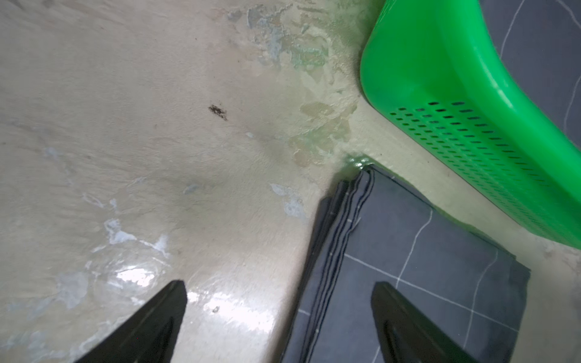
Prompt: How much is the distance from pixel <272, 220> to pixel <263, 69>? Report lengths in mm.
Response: 106

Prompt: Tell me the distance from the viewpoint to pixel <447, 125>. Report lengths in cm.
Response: 13.4

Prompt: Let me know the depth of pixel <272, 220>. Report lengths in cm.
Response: 15.0

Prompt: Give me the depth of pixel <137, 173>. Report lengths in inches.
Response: 4.9

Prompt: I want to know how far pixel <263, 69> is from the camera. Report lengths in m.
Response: 0.151

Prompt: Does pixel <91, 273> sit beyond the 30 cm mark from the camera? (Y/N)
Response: N.

